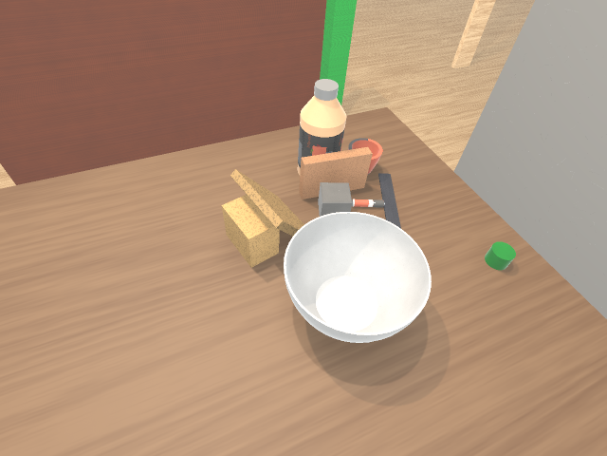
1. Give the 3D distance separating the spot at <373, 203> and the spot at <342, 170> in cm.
~6 cm
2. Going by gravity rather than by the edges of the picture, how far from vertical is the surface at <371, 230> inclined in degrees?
~14°
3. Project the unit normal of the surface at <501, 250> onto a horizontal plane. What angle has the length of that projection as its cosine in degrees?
~90°
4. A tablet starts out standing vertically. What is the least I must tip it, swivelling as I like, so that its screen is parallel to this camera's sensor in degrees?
~49°
